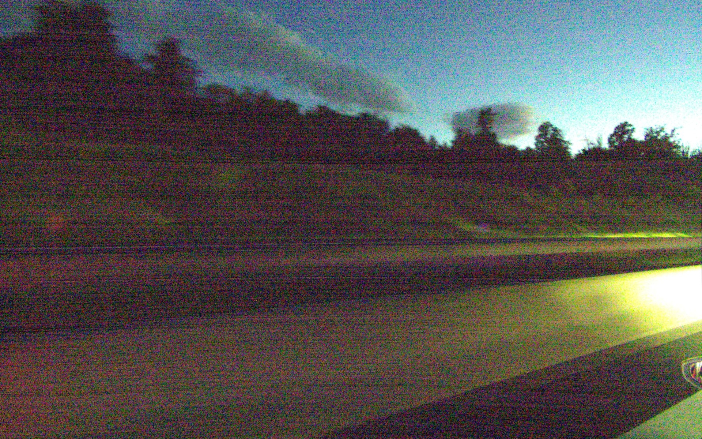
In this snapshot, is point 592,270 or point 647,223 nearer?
point 592,270

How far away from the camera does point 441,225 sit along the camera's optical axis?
1267 inches

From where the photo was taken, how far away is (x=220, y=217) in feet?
78.2

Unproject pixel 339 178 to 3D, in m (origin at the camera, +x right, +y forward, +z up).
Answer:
(-1.39, 34.61, 4.04)

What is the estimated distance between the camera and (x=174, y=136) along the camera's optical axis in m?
48.9

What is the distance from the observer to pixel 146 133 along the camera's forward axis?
4803 centimetres

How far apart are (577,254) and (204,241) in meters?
17.2

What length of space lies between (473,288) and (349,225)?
77.6 feet

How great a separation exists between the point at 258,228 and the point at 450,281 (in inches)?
811

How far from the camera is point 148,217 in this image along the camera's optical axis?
70.8ft

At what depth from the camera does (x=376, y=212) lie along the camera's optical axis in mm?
31321

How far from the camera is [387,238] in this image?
80.7 ft

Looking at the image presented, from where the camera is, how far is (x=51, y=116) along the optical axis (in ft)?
137

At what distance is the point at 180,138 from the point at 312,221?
105 feet

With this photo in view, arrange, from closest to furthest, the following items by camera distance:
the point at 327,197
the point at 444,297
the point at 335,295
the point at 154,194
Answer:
the point at 444,297
the point at 335,295
the point at 154,194
the point at 327,197

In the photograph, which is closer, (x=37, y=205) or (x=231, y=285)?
(x=231, y=285)

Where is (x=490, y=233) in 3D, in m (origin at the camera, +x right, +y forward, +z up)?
(11.85, 31.24, -0.97)

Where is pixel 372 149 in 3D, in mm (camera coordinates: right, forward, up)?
(3907, 75717, 14777)

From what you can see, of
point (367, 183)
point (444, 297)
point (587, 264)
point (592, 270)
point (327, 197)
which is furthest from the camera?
point (367, 183)

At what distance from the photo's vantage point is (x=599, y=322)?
465 centimetres

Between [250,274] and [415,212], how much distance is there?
99.1 feet

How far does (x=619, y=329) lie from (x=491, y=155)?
7519 centimetres

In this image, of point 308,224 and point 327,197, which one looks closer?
point 308,224
